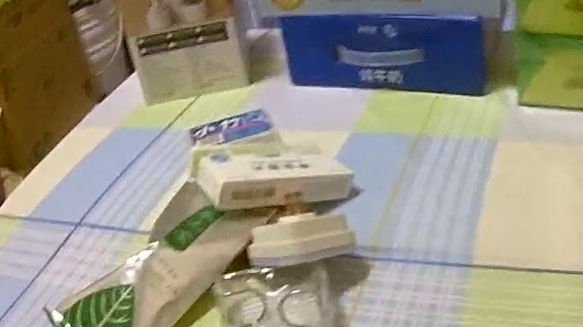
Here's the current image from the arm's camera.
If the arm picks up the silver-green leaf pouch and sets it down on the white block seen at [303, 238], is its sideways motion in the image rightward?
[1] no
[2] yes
[2] yes
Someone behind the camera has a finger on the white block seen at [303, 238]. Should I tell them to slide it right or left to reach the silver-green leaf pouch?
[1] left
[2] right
[1] left
